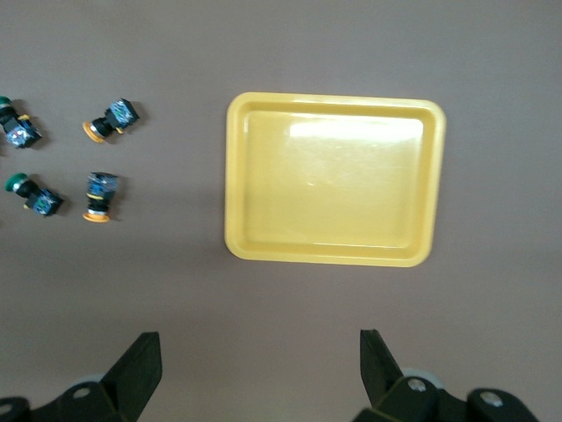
Shift the hand to face the yellow tray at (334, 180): how much over and up or down, in inches?
3.9 inches to the right, then 2.6 inches up.
How far should I advance the hand so its fingertips are level with the yellow tray, in inches?
15.9 inches.
